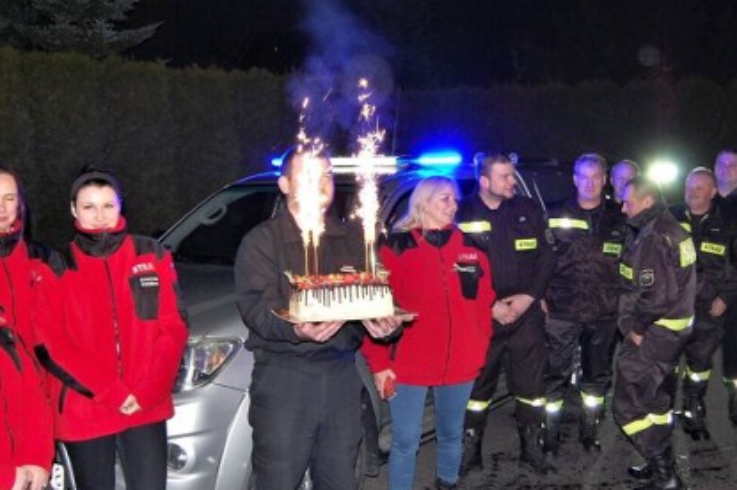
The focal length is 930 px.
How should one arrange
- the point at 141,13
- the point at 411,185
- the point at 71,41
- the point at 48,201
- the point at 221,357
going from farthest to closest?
1. the point at 141,13
2. the point at 71,41
3. the point at 48,201
4. the point at 411,185
5. the point at 221,357

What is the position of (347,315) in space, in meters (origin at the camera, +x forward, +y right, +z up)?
(3.76, -0.09, -0.28)

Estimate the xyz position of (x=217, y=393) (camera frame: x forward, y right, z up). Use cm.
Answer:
(478, -77, -76)

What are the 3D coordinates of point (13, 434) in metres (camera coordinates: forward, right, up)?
(3.52, -1.34, -0.71)

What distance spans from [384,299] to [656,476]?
124 inches

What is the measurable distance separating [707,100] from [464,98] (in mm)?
4608

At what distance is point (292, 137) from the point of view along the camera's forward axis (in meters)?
15.2

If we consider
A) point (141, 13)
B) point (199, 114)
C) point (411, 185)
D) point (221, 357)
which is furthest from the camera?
point (141, 13)

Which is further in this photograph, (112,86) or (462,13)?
(462,13)

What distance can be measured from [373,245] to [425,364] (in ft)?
3.69

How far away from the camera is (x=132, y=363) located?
13.1 ft

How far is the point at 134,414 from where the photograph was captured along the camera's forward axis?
3999 mm

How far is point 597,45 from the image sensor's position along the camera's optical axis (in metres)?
42.8

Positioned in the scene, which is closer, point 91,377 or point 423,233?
point 91,377

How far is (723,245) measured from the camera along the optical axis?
7410mm

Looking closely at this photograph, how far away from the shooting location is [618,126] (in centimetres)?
1761

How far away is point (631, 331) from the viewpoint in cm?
605

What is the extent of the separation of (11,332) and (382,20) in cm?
4121

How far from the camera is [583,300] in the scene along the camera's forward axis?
686 centimetres

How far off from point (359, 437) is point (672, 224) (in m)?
2.81

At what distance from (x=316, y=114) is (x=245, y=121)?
2.42 metres

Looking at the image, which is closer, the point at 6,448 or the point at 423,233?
the point at 6,448

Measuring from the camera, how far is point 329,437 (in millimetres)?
4186
